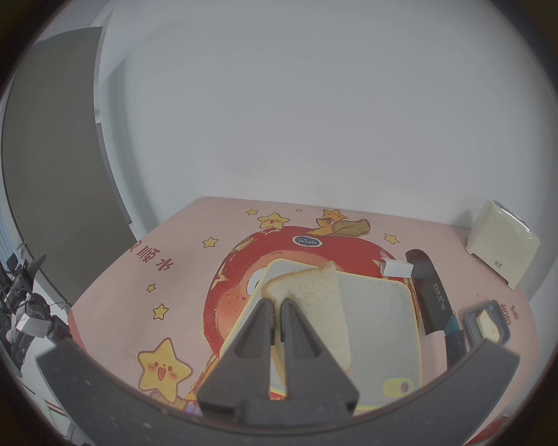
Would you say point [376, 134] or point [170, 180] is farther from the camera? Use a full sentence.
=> Comparing point [170, 180] and point [376, 134], the more distant object is point [170, 180].
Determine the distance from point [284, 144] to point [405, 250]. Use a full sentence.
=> Taking depth into account, point [284, 144] and point [405, 250] are 16.3 in apart.
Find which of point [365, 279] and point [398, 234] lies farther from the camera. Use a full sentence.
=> As for point [365, 279] and point [398, 234], the farther away is point [398, 234].
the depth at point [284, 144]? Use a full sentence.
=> The estimated depth of point [284, 144] from the camera is 15.6 in.
